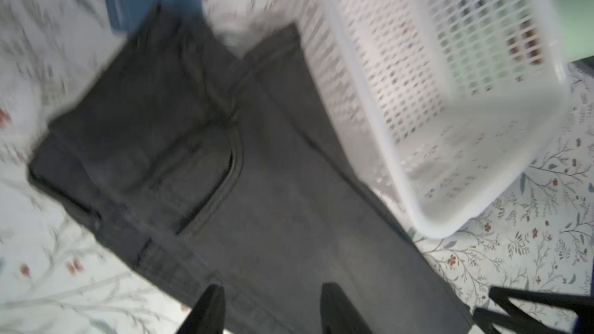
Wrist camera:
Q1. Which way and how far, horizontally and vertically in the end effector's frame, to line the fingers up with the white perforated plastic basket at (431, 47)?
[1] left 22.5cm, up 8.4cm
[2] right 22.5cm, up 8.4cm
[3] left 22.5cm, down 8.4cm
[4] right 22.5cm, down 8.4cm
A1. 2

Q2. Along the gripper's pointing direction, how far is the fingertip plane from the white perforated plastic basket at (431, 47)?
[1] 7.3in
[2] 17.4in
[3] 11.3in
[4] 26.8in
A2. 3

